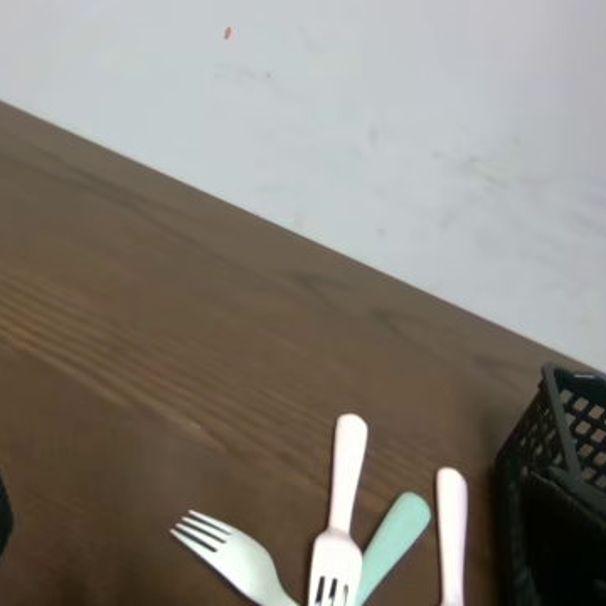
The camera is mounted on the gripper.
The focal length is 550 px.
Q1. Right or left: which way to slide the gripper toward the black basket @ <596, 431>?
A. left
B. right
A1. B

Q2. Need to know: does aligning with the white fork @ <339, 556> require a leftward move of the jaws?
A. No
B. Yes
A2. A

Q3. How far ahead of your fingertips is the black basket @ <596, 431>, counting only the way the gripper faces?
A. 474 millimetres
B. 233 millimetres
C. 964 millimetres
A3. B

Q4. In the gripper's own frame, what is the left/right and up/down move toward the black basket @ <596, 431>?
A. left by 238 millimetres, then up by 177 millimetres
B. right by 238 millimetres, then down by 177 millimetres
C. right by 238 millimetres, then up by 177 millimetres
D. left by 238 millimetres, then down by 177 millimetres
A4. B

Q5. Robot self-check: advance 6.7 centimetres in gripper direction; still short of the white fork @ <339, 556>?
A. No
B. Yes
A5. B

